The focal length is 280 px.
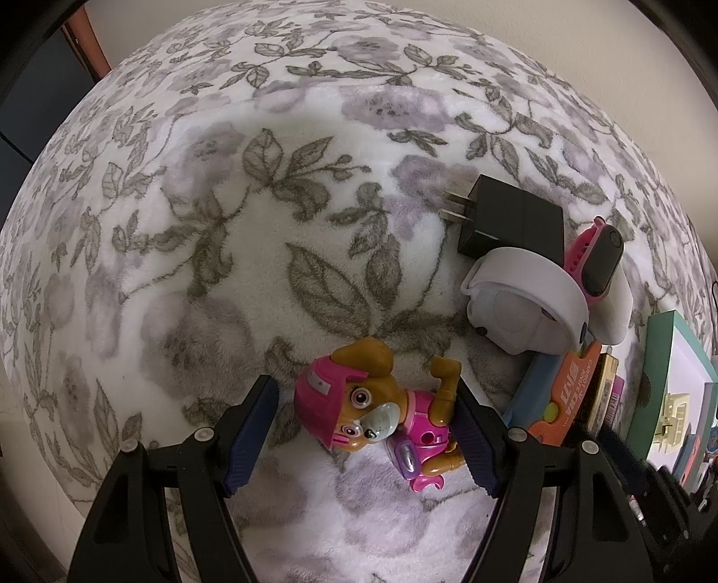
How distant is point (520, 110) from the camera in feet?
0.521

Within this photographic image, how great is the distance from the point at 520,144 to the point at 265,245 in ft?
0.611

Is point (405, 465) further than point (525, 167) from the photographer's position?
No

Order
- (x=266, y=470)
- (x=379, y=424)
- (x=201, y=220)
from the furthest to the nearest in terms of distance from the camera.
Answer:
(x=201, y=220) → (x=266, y=470) → (x=379, y=424)

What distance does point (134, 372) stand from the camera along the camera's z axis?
0.370 ft

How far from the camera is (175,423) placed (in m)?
0.110

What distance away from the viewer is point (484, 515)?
0.350 feet

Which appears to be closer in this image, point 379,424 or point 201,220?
point 379,424

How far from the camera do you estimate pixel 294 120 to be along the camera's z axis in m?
0.143

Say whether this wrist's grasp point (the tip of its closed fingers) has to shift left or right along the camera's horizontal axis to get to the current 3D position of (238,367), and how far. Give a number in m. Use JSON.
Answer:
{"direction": "left", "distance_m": 0.055}

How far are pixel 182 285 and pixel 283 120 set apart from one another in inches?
4.67

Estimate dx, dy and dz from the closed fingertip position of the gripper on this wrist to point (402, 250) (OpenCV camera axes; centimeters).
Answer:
(2.2, -6.3, 0.0)

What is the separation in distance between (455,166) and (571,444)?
0.553ft

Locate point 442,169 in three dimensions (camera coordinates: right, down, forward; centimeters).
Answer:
(5.0, -8.1, 14.2)

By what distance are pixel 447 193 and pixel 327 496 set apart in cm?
16.3

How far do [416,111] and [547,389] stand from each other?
0.604 ft

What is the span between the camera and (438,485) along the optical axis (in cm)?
9.7

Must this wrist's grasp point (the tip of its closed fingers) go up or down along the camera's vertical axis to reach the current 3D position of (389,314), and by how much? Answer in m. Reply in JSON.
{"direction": "up", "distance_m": 0.032}

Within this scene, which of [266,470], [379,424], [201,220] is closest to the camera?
[379,424]

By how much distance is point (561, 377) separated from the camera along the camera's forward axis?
0.102m

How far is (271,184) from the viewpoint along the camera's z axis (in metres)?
0.135

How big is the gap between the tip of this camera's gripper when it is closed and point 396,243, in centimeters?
6.9

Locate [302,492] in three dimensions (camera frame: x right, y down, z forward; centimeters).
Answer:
(-2.6, 8.7, 10.8)

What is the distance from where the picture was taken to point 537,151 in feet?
0.485

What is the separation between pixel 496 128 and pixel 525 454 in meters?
0.200

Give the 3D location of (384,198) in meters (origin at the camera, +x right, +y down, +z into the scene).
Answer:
(0.014, -0.057, 0.135)

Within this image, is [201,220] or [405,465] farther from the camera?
[201,220]
